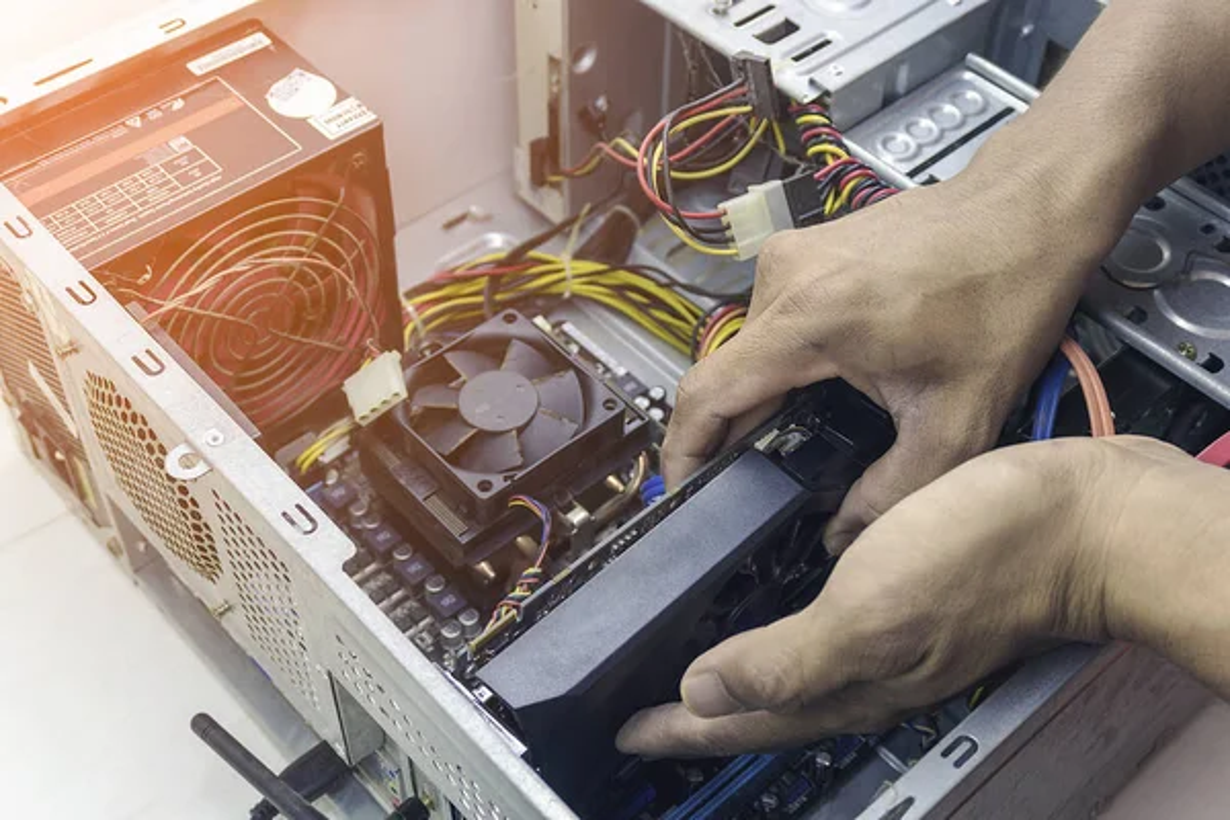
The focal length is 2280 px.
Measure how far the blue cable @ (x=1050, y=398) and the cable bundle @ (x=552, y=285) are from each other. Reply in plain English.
Roughly 29cm.
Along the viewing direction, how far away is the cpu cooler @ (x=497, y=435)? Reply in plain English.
Estimated at 91cm.
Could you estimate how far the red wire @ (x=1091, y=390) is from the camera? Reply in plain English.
Looks like 82cm.
